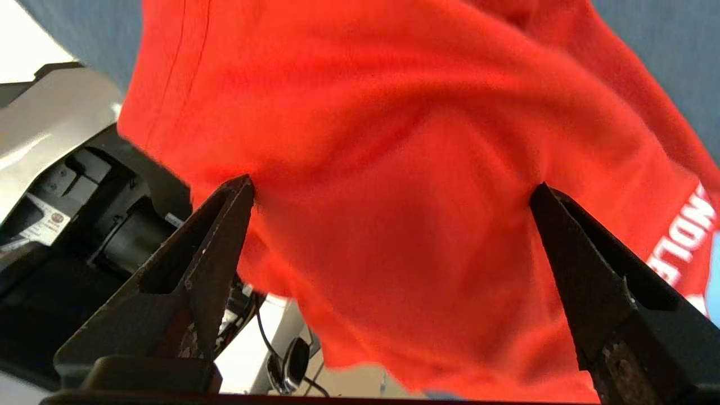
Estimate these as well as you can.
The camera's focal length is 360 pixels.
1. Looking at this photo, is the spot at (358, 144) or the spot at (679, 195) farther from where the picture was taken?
The spot at (679, 195).
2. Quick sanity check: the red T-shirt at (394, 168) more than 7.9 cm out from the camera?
Yes.
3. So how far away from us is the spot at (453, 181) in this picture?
About 12.2 cm.
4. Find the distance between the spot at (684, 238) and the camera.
About 14.1 cm.
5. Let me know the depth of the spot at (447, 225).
About 12.5 cm.
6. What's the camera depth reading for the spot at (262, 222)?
About 13.5 cm.
